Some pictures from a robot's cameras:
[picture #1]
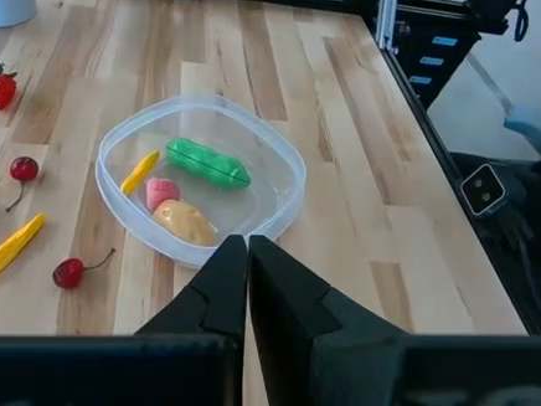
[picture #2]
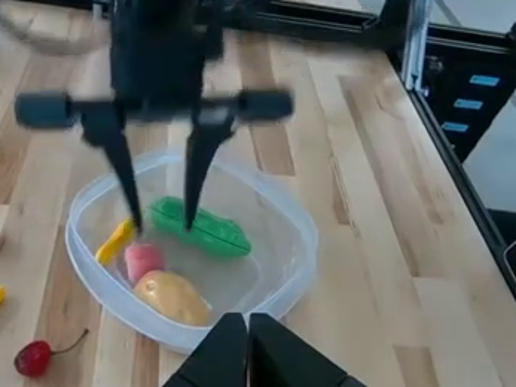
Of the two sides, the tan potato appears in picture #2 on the left.
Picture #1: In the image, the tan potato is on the left.
